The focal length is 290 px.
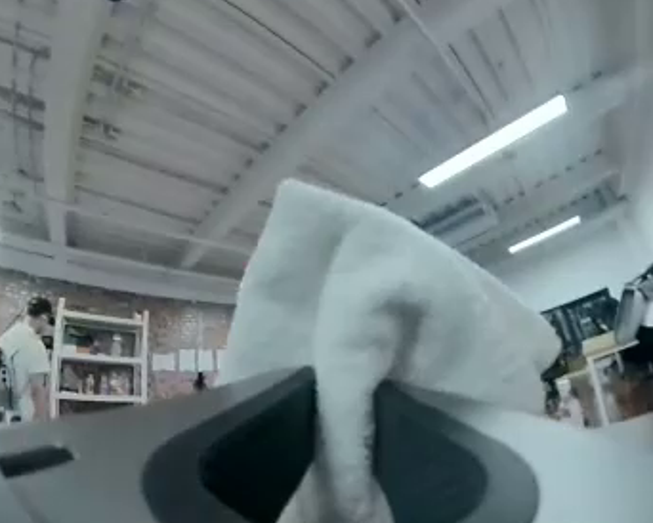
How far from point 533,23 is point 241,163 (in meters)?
2.793

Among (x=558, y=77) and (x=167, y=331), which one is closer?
(x=558, y=77)

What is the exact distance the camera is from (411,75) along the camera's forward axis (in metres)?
1.876

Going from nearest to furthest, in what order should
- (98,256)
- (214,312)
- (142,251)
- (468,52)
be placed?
(468,52) < (98,256) < (142,251) < (214,312)

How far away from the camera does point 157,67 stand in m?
1.576

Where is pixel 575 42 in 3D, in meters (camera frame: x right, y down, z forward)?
(2.113, -1.822, 1.518)

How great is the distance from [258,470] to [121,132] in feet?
9.239

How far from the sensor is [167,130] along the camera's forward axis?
2104 millimetres

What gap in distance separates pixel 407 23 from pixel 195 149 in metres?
1.999

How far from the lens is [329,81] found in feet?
6.086

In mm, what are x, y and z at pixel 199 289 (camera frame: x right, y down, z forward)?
(-1970, 451, 4352)

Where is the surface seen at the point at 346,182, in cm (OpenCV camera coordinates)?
(21.7, -87.7, 310.1)

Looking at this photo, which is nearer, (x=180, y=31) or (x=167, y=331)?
(x=180, y=31)

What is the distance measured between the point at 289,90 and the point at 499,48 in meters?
1.688

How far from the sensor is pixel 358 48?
5.394ft

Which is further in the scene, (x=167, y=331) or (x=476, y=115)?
(x=167, y=331)

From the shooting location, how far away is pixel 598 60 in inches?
64.64

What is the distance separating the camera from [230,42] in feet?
4.968

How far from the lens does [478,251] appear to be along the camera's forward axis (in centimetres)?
524.6

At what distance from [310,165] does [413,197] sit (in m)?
1.370

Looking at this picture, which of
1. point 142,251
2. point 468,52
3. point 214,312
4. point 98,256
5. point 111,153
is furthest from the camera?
point 214,312

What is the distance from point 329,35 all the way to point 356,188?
182.9 cm

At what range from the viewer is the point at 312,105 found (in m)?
2.022
